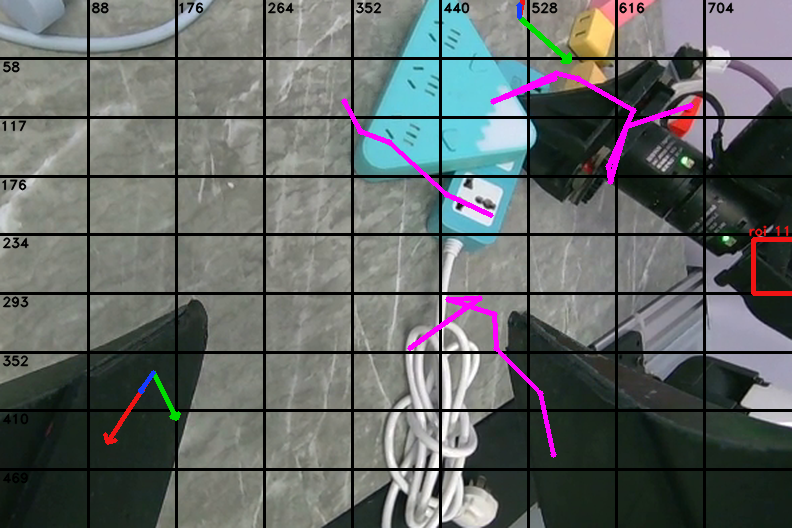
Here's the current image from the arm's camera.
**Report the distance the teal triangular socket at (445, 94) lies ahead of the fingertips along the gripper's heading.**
24.8cm

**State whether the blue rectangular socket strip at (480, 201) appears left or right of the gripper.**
Right

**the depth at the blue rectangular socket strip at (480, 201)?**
40.5cm

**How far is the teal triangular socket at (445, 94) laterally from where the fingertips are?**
Right by 5.2cm

